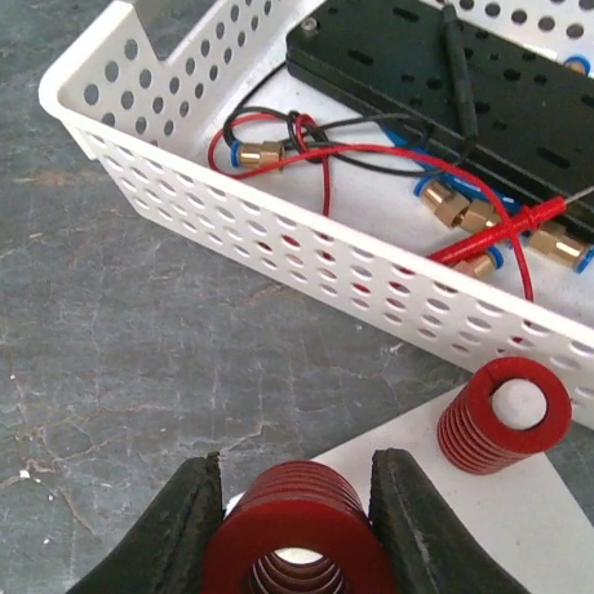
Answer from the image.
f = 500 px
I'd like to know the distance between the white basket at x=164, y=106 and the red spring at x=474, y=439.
It comes to 21.0 centimeters.
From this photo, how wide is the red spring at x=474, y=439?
It's about 2.8 centimeters across.
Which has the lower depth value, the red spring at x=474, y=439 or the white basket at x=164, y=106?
the red spring
